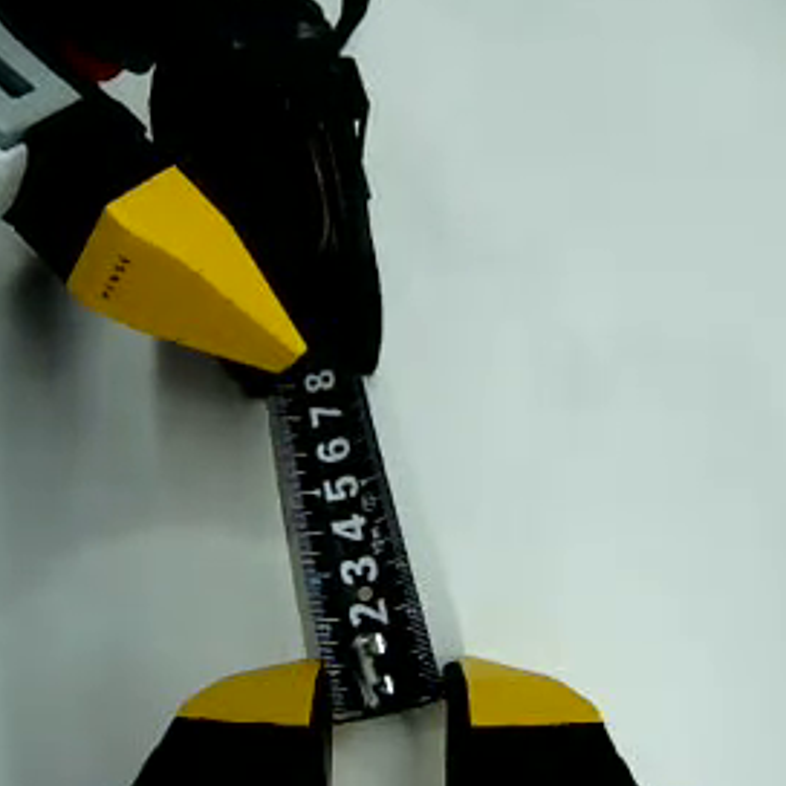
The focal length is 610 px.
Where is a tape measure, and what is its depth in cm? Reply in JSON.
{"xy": [362, 608], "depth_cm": 11.6}
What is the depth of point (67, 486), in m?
0.158
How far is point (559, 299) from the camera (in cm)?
17.6
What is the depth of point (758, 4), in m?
0.292
